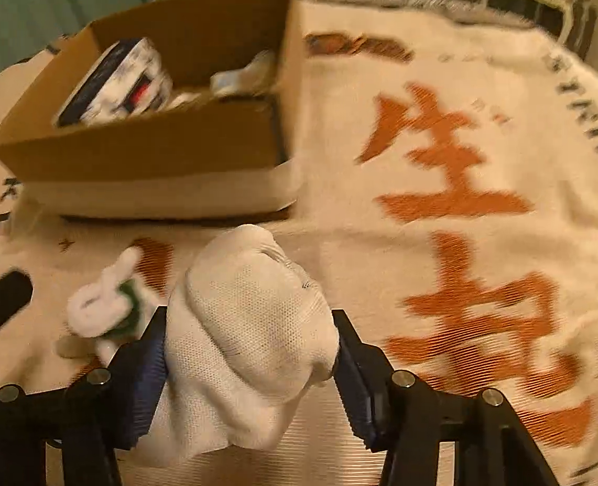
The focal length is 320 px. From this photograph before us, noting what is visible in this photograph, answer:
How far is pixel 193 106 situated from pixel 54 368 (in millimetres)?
218

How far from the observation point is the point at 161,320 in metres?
0.100

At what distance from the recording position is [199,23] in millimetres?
244

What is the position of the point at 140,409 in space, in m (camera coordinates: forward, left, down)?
(0.066, 0.038, 0.043)

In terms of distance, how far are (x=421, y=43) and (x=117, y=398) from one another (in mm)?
445

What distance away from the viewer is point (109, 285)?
6.13 inches

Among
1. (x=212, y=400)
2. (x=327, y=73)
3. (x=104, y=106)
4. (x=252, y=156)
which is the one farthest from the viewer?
(x=327, y=73)

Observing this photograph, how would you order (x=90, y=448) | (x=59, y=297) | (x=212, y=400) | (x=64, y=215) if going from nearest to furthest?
(x=90, y=448) → (x=212, y=400) → (x=59, y=297) → (x=64, y=215)

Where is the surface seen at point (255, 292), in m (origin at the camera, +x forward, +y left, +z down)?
(0.098, 0.013, 0.015)

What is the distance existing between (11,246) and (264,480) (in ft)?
1.008

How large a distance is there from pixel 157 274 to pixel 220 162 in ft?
0.328

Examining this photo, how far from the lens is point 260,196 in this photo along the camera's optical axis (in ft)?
0.636

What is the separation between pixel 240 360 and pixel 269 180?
115 millimetres

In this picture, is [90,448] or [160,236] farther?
[160,236]

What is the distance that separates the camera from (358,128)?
0.267 m

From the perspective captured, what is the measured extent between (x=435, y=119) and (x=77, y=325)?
32.4 centimetres

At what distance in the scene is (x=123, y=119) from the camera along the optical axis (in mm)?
134

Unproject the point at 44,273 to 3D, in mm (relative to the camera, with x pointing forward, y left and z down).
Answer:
(214, 216, 29)

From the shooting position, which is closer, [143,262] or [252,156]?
[252,156]

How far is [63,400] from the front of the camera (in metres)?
0.058

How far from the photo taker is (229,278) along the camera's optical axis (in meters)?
0.100

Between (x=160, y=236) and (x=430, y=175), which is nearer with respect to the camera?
(x=160, y=236)

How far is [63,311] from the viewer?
204mm
